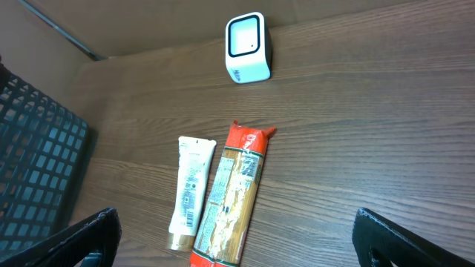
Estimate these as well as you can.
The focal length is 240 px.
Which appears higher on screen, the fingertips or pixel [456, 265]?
The fingertips
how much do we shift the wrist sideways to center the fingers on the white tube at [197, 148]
Left by 0.077 meters
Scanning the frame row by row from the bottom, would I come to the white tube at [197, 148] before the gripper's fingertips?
No
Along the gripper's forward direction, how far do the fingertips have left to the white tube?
~0.340 meters
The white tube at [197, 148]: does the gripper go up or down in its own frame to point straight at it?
Down
